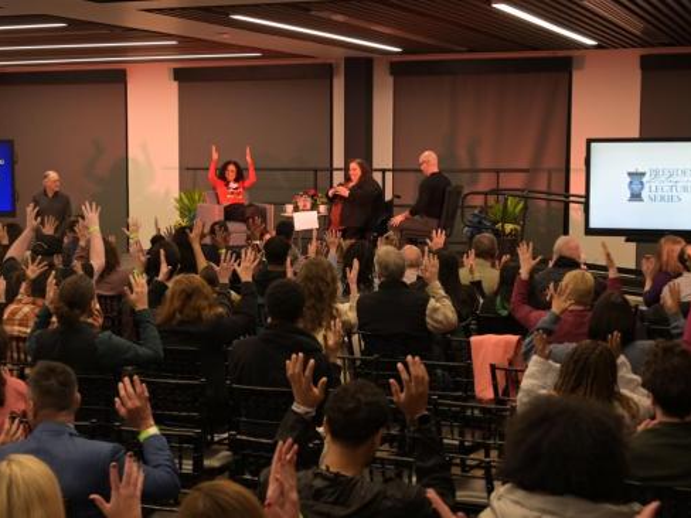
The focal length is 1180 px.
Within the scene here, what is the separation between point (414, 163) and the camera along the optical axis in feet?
55.0

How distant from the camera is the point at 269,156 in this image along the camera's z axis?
17.6 m

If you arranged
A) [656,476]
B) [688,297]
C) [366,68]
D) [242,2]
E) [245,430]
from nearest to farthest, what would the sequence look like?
[656,476]
[245,430]
[688,297]
[242,2]
[366,68]

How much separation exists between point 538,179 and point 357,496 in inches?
521

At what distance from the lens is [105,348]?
5441 mm

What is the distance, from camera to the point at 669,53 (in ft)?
49.1

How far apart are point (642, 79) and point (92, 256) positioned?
31.4ft

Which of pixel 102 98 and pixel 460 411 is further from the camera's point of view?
pixel 102 98

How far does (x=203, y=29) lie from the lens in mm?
12192

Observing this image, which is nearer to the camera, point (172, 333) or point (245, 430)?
point (245, 430)

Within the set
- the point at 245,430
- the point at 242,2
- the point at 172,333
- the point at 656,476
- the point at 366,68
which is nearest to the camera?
the point at 656,476

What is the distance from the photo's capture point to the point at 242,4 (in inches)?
398

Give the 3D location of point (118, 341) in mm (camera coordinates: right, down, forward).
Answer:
(-1056, 385, 5470)

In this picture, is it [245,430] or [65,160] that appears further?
[65,160]

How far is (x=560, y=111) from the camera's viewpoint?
51.9ft

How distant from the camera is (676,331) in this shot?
5519 mm

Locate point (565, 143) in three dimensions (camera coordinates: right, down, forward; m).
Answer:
(2.93, -1.53, 15.81)

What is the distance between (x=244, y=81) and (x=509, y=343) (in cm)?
1218

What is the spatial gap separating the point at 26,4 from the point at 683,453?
25.3ft

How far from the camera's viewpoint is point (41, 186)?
18956 mm

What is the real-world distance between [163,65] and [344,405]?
50.9 feet

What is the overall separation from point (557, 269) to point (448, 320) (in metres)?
1.32

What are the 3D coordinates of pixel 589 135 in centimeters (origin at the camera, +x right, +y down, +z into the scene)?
(322, -163, 1568)
